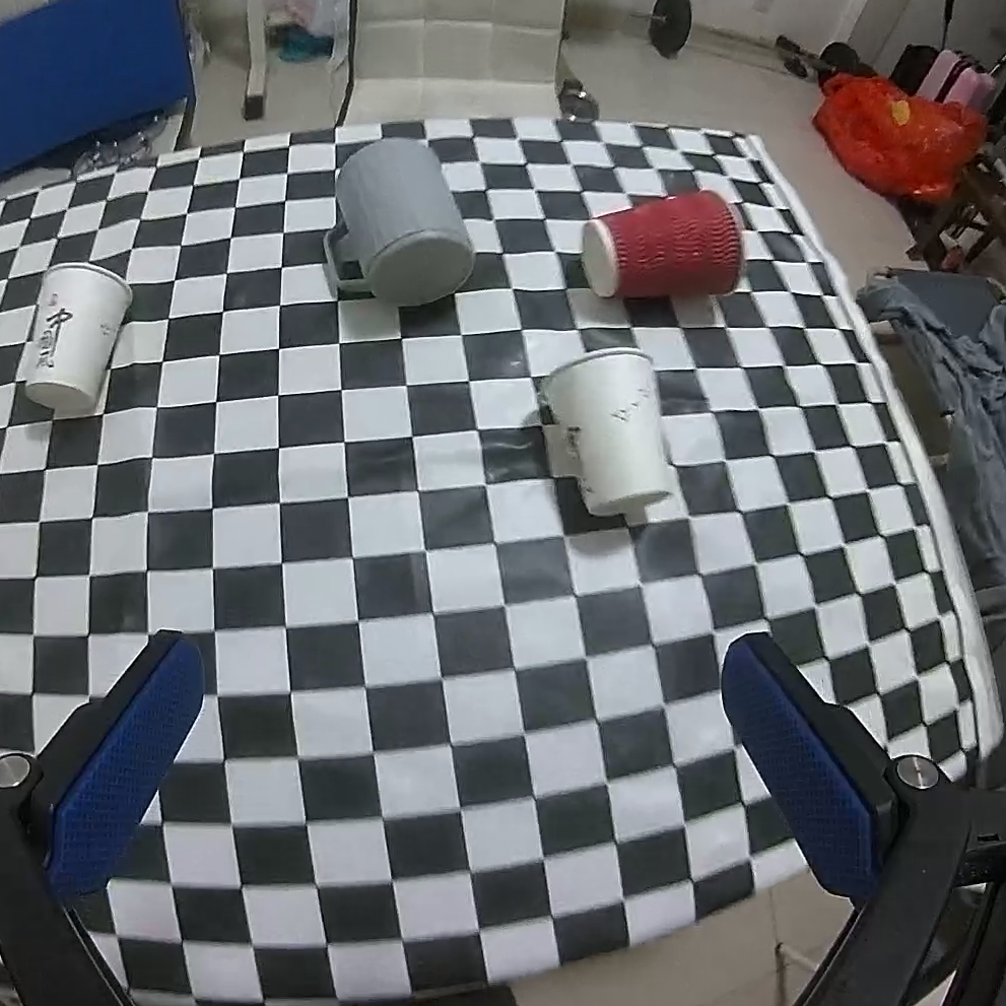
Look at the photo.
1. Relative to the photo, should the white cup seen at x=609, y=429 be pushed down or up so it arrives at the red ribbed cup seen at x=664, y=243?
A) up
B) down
A
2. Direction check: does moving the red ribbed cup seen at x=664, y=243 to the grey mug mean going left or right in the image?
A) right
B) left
B
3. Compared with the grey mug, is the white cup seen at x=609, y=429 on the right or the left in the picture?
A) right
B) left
A
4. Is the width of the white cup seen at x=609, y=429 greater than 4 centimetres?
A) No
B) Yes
B
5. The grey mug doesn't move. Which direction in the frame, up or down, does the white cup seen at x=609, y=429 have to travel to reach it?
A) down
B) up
B
